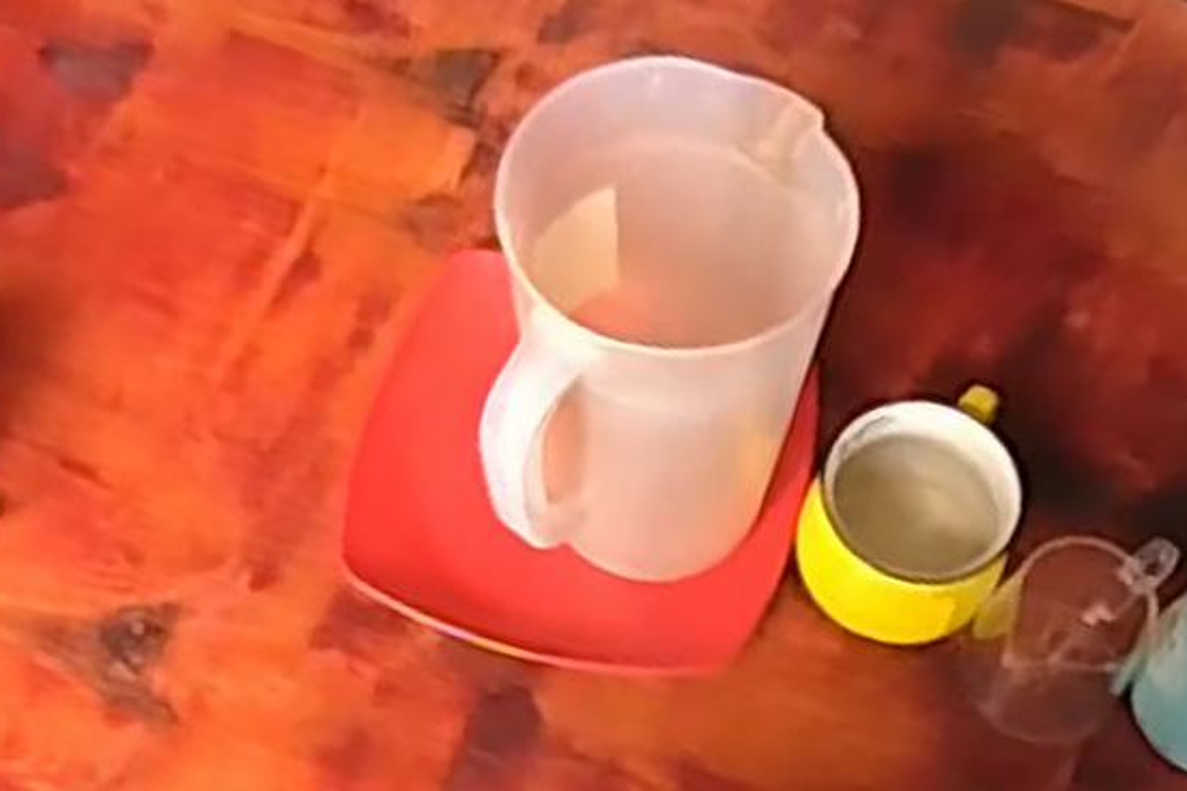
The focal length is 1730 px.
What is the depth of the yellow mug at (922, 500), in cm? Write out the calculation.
Opposite edges: (907, 400), (907, 646)
True size ~ 11.4 cm
Size in the image = 646 - 400 = 246 px
Distance from the camera = focal length * true size / size in the image = 1730 * 11.4 / 246 = 80.2 cm
